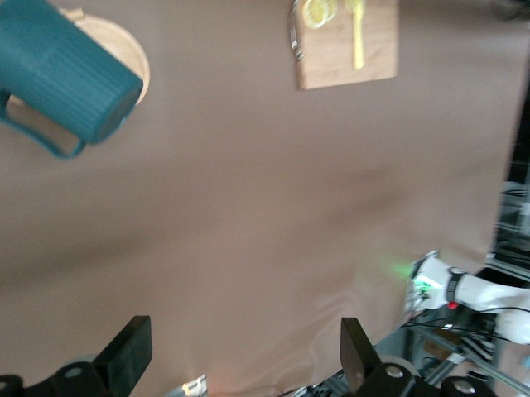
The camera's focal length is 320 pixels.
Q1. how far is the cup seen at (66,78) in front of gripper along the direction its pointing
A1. 7.8 inches along the approach axis.

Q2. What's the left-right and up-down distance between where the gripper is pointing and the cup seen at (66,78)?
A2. 8.2 inches to the left and 7.1 inches up should do it.

